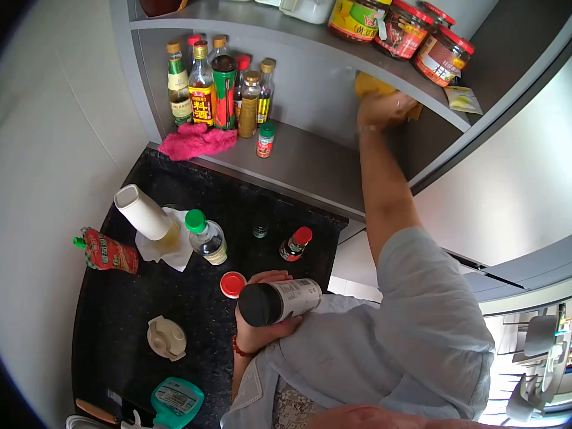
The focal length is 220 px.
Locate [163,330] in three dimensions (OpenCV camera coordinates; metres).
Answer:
(-0.258, 0.239, 0.360)

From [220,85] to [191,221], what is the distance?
0.934 ft

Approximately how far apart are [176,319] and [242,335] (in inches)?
10.47

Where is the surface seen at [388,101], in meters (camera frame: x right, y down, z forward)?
(0.218, -0.245, 0.394)

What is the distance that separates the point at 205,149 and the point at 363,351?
1.702 feet

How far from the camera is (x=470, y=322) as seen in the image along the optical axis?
0.12 metres

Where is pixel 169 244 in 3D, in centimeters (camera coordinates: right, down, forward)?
(-28.9, 7.5, 49.0)

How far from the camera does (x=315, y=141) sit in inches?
24.10

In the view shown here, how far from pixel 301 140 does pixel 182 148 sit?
13.01 inches

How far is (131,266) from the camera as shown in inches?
17.06

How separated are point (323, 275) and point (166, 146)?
545 mm

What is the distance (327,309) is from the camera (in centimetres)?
40.5

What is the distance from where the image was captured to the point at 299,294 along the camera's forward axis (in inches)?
11.29

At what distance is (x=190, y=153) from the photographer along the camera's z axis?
0.51 m

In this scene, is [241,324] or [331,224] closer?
[241,324]

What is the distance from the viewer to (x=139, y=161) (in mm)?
510

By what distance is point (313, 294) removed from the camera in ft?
1.02

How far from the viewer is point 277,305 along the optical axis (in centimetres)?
24.8

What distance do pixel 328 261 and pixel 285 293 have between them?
31.6 centimetres

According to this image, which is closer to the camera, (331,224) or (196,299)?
(196,299)
